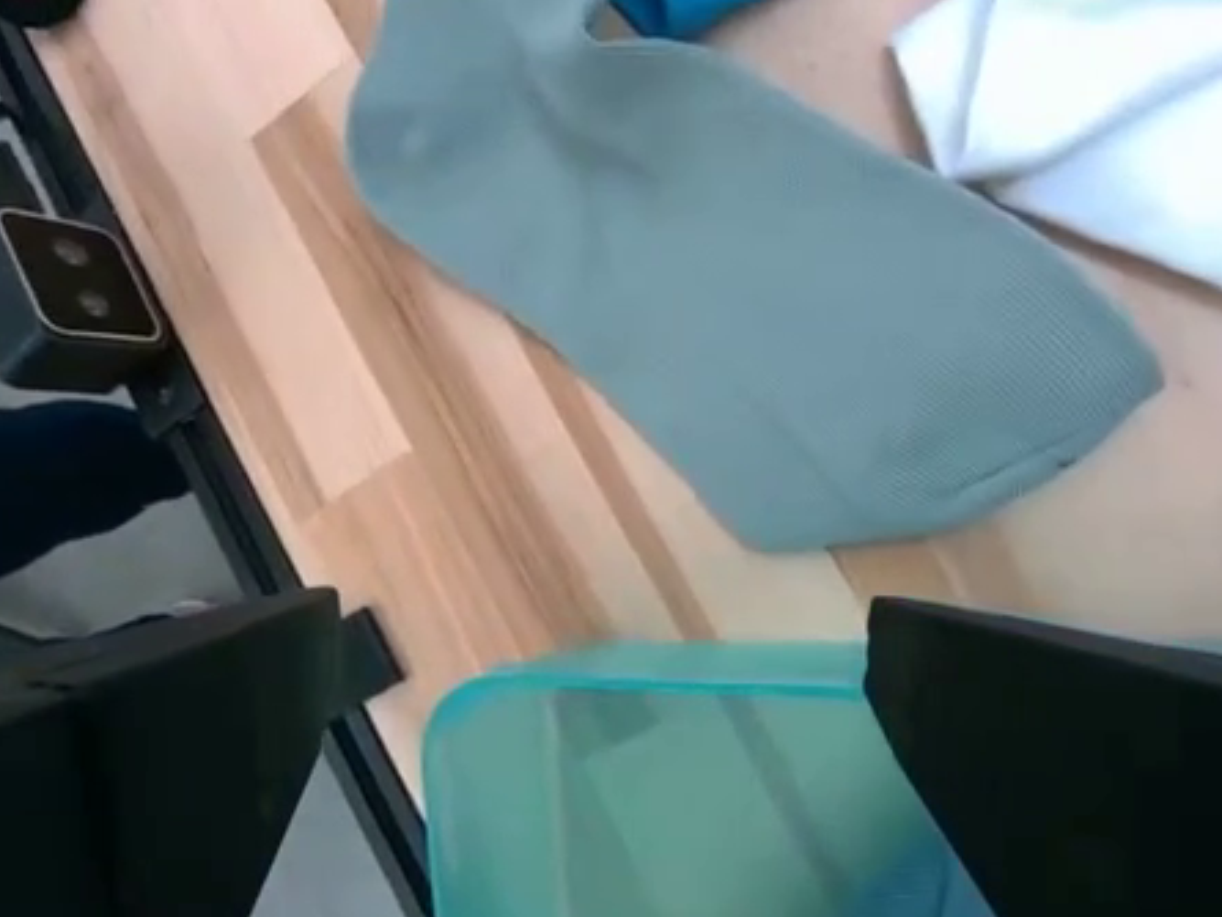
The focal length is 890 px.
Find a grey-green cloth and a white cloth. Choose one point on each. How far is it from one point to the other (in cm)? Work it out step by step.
Grey-green cloth: pixel (852, 347), depth ≈ 20.7 cm
White cloth: pixel (1168, 113), depth ≈ 19.0 cm
Offset across the image ≈ 7.9 cm
Depth offset = 20.7 - 19.0 = 1.7 cm
Total distance = √(offset across the image² + depth offset²) = √(7.9² + 1.7²) = 8.1 cm
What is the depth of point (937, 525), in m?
0.209
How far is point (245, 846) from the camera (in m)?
0.084
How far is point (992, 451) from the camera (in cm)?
19.8
